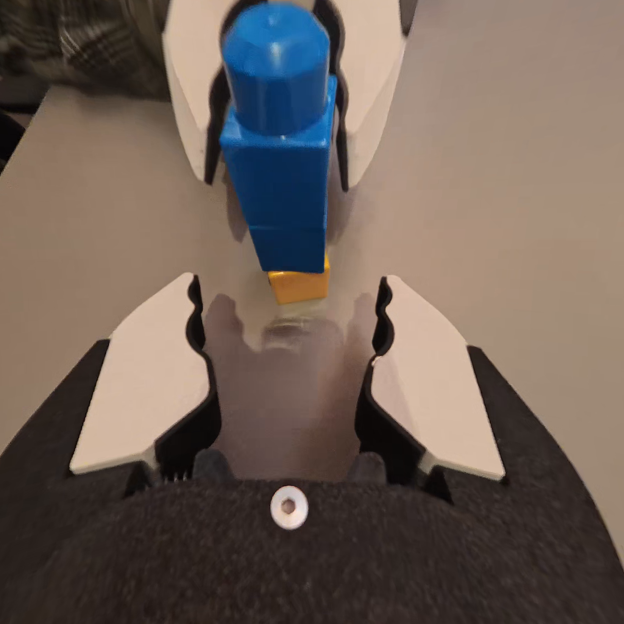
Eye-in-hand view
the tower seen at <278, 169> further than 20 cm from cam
No.
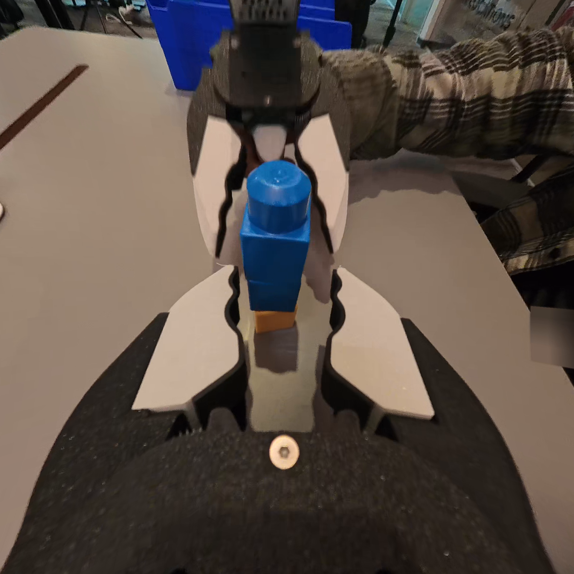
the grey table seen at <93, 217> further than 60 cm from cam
No.
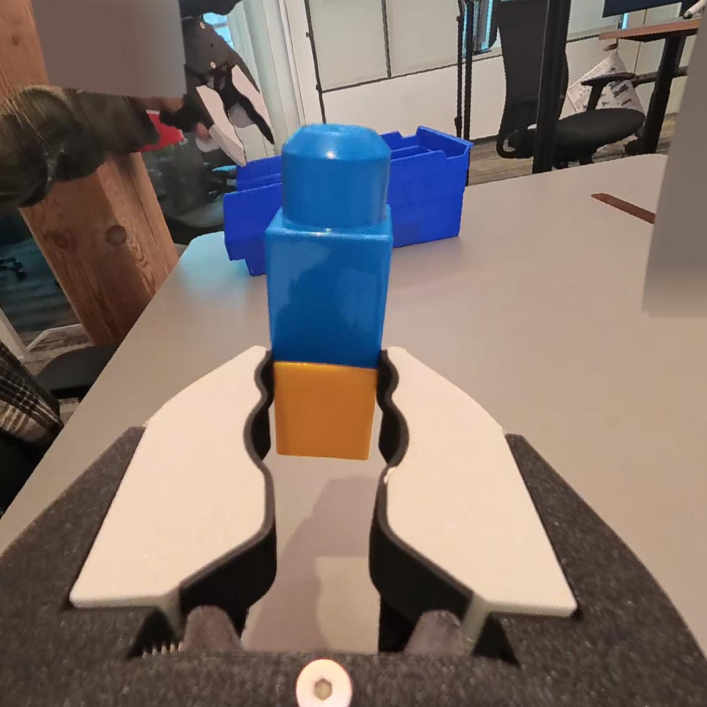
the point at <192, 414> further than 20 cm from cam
No.
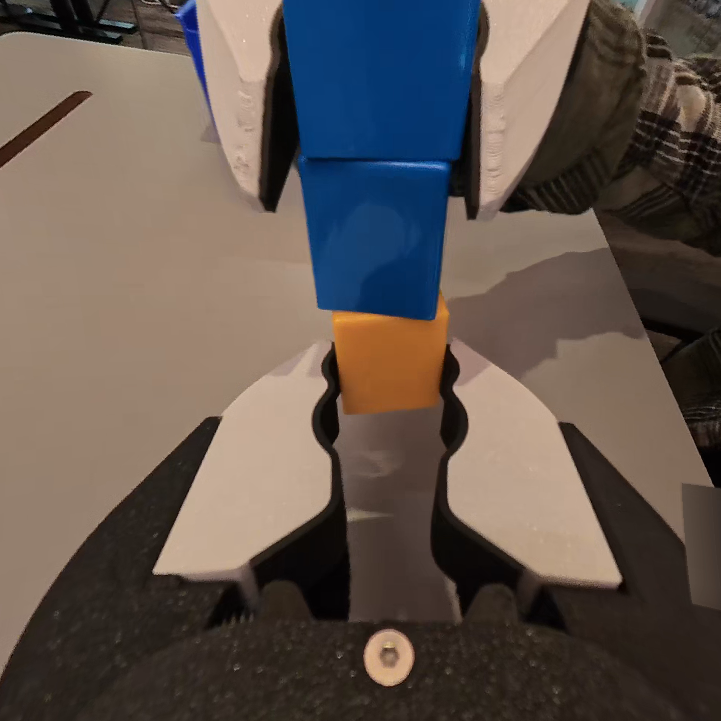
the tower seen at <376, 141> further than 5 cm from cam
Yes.
